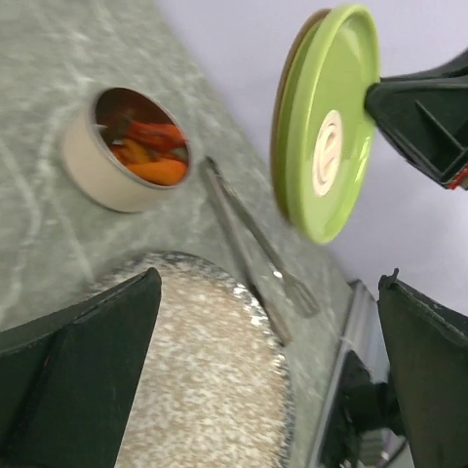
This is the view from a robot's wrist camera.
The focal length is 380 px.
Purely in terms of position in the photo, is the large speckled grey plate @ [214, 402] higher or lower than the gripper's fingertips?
In the photo, the large speckled grey plate @ [214, 402] appears lower than the gripper's fingertips.
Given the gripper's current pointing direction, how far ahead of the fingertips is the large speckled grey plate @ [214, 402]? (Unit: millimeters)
Roughly 32 mm ahead of the tips.
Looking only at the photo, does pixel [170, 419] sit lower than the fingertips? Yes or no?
Yes.
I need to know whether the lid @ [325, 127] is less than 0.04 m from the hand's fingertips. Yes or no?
No.
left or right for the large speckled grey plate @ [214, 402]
I'm going with left.
